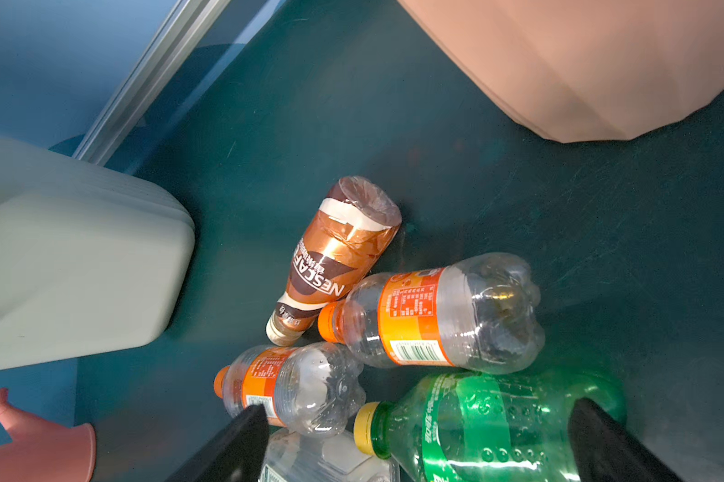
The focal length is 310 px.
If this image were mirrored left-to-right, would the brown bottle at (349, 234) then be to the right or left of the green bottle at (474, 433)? right
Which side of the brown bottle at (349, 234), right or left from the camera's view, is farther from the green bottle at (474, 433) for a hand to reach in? left
